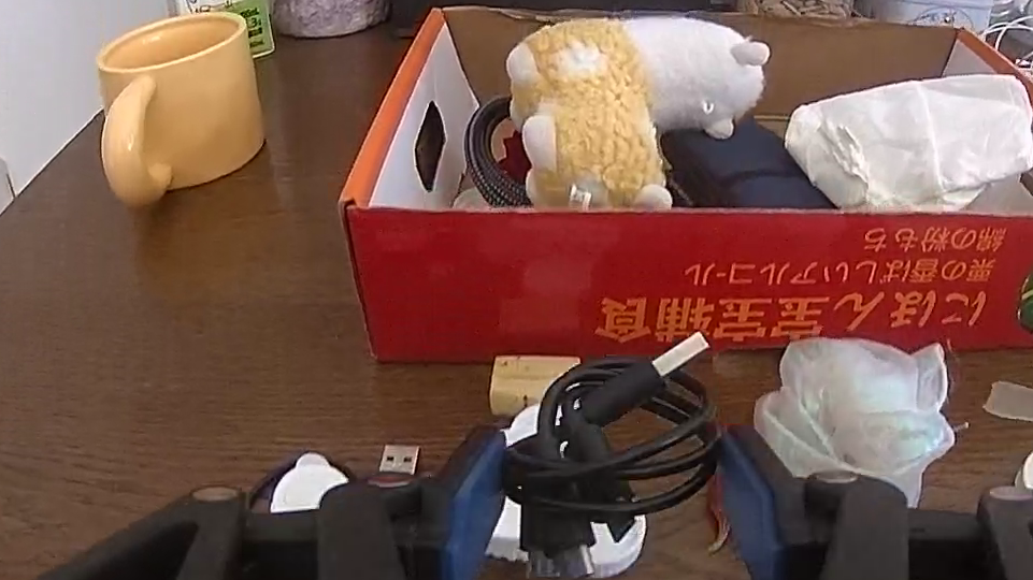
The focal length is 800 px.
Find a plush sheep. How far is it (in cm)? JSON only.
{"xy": [620, 111], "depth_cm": 32.4}
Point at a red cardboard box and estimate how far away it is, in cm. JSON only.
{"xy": [728, 293], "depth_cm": 28.4}
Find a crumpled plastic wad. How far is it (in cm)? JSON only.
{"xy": [857, 422], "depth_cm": 21.1}
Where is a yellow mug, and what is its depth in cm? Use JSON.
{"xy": [185, 105], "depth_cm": 38.4}
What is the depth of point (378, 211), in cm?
25.8
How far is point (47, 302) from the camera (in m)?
0.319
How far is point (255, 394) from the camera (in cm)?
28.2
